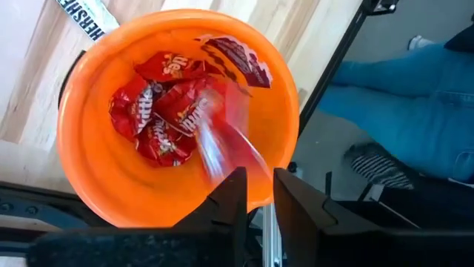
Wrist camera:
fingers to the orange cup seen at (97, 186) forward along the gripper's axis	1.7 inches
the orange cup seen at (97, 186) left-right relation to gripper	Left
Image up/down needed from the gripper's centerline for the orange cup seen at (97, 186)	Down
